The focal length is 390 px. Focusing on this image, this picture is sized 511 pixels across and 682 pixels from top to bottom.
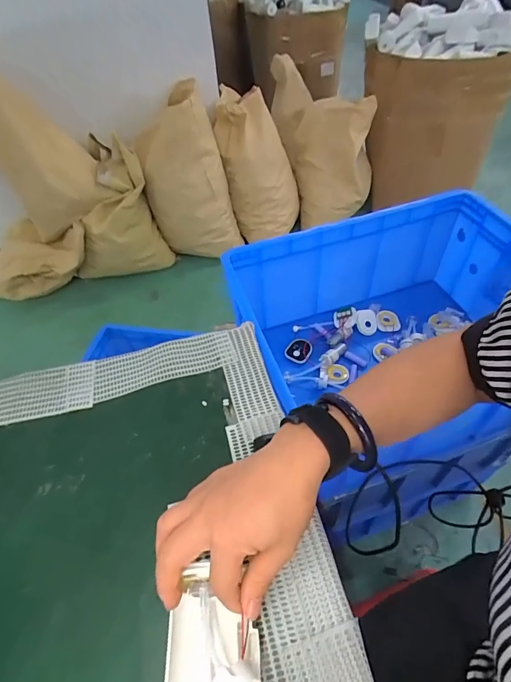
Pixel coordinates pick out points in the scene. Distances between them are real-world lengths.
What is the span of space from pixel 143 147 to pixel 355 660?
5.258ft

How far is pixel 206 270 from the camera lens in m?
1.71

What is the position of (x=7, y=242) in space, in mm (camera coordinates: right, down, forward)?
(-1034, -412, 1620)

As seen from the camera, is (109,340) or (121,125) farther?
(121,125)

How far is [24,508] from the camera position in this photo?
1.216 feet

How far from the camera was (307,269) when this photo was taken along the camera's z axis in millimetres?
783

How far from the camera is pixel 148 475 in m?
0.39

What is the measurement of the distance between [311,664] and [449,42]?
1624 millimetres

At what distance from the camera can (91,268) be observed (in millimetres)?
1695

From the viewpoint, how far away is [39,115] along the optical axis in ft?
4.31

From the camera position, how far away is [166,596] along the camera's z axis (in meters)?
0.28

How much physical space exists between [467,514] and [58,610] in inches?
35.81

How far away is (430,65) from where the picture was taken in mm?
1238

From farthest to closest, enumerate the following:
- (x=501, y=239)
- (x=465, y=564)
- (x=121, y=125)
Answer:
(x=121, y=125) → (x=501, y=239) → (x=465, y=564)

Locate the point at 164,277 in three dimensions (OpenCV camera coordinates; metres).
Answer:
(-0.403, -0.284, 1.724)

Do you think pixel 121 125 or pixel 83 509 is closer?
pixel 83 509

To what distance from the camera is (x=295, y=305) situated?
2.781 ft

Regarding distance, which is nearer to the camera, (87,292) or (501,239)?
(501,239)

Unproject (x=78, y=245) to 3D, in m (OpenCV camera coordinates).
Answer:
(-0.697, -0.373, 1.524)

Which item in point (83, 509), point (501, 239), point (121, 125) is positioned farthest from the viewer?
point (121, 125)

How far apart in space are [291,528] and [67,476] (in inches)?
9.69

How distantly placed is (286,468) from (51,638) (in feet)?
0.78

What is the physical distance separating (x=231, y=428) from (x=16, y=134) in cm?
144.4
